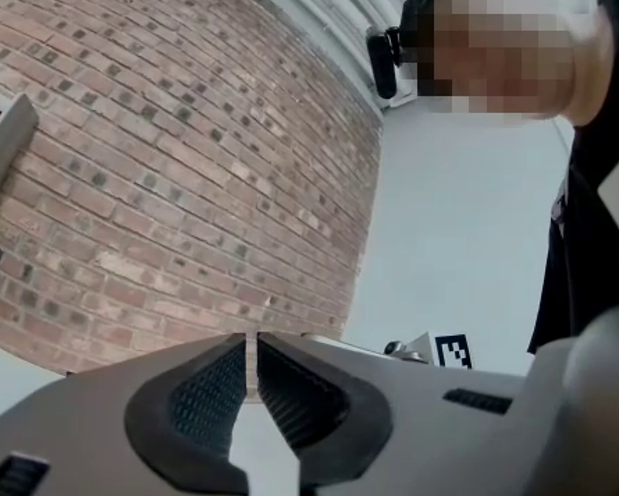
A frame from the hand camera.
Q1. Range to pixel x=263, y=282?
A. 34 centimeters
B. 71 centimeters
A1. B.

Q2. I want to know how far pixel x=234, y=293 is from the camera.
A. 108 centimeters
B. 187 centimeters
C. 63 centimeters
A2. C.

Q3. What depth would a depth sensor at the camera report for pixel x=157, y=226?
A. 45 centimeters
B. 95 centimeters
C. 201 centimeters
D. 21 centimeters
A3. A.

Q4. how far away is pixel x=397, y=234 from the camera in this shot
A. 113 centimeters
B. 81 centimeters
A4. A.

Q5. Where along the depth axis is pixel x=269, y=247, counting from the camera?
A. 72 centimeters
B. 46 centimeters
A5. A.

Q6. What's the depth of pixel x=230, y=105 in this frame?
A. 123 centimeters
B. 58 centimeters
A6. B.

